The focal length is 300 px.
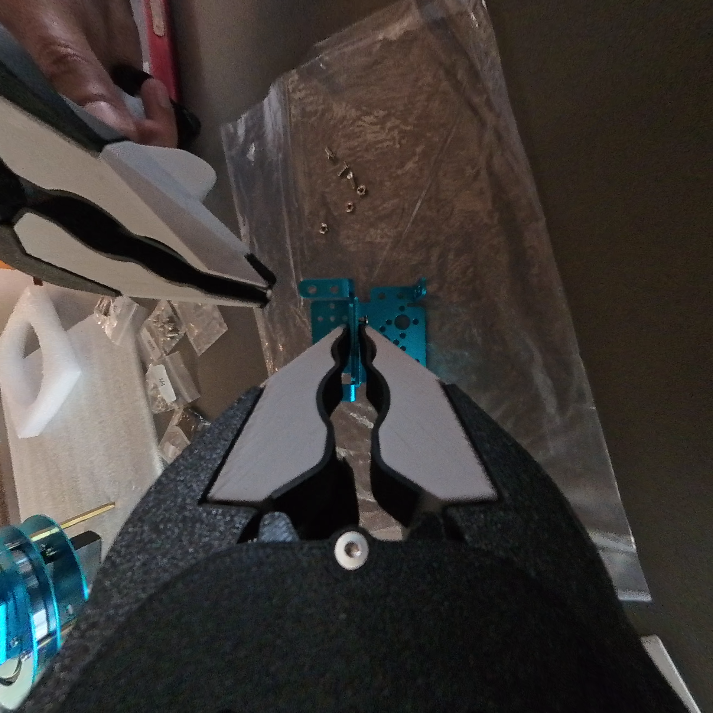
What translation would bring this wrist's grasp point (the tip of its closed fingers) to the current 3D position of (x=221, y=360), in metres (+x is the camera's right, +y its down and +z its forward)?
(-0.101, 0.017, 0.071)

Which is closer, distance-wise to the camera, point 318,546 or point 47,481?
point 318,546

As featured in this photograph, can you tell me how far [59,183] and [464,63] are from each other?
183 millimetres

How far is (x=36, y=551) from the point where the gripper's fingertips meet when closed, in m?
0.281

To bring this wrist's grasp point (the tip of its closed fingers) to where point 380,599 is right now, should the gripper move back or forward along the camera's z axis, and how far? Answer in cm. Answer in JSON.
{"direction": "back", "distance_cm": 10.7}

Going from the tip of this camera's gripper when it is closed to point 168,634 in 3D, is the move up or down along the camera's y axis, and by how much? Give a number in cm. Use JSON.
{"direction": "down", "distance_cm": 5.4}

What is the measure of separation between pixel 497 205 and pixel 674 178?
0.064 m

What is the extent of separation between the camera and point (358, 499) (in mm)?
181

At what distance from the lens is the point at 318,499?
0.237ft

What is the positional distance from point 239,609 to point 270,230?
7.98 inches

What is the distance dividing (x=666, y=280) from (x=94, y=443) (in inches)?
17.01

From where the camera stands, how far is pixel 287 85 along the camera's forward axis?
191 mm

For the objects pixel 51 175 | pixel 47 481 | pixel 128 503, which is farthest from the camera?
pixel 47 481

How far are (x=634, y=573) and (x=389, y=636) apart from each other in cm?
15.2

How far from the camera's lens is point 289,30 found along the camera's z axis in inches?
7.46

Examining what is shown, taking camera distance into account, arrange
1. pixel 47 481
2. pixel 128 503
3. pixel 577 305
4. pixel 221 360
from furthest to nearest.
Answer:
pixel 47 481, pixel 128 503, pixel 221 360, pixel 577 305

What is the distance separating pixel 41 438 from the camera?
334 millimetres

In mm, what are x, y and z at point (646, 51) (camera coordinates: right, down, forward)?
(117, -123, 121)

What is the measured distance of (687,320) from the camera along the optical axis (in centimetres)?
11.9

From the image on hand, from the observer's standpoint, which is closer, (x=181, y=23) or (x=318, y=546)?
(x=318, y=546)

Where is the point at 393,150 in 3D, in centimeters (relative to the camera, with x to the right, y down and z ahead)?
(2.0, -11.3, 16.5)

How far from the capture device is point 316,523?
18.1 cm

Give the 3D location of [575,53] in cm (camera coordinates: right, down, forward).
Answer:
(9.5, -13.2, 13.0)

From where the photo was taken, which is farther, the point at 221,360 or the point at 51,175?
the point at 221,360

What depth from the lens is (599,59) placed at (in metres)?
0.127

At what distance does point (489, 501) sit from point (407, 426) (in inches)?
1.00

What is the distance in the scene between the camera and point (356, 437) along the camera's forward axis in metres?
0.180
